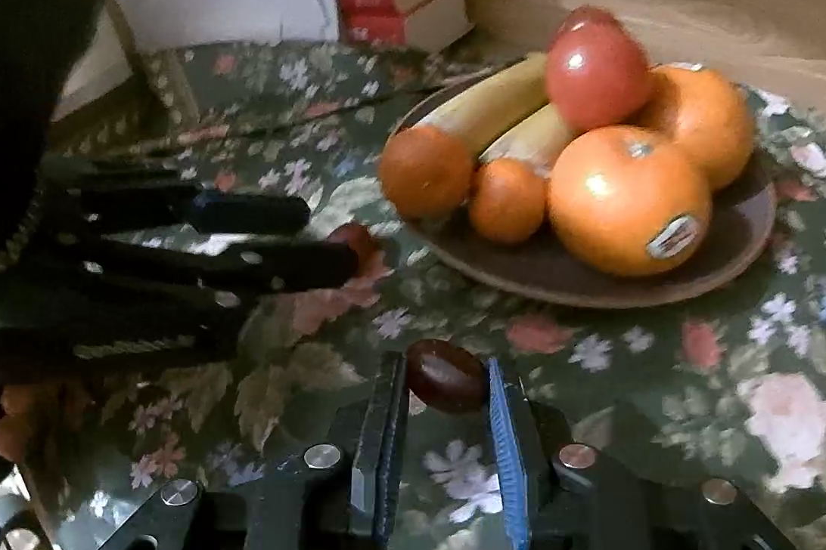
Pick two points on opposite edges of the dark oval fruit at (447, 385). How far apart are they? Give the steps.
Actual span ≈ 1.9 cm
Opposite edges: (447, 341), (447, 413)
Apparent span = 413 − 341 = 72 px
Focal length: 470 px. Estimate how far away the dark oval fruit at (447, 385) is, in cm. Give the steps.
Distance from the camera = focal length × actual span / apparent span = 470 × 1.9 / 72 = 12.4 cm
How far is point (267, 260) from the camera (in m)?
0.144
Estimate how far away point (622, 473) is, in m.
0.070
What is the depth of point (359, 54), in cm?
31.3
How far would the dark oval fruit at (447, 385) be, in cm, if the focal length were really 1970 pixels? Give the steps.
Distance from the camera = focal length × actual span / apparent span = 1970 × 1.9 / 72 = 52.0 cm
